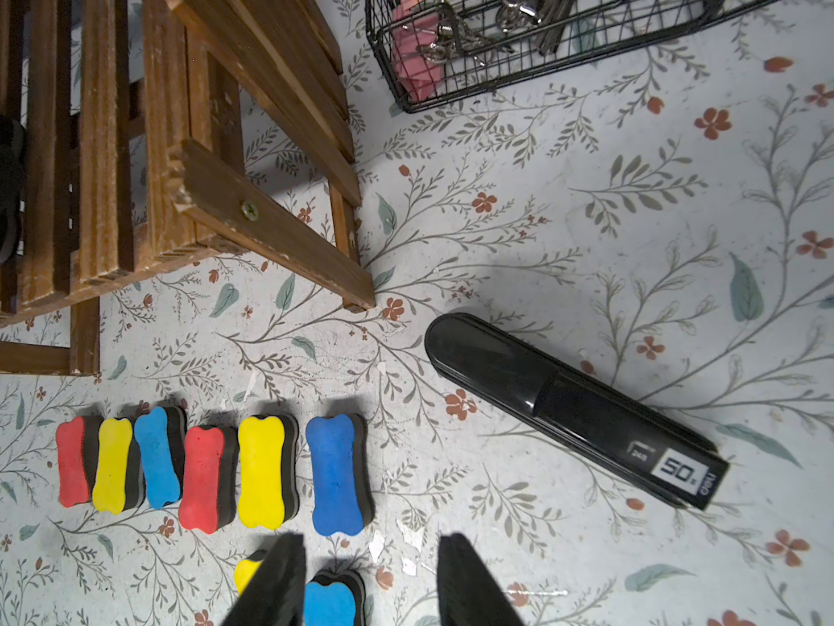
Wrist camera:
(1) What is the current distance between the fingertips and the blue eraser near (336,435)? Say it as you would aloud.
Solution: Sixteen centimetres
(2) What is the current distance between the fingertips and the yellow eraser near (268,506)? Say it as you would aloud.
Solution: Nineteen centimetres
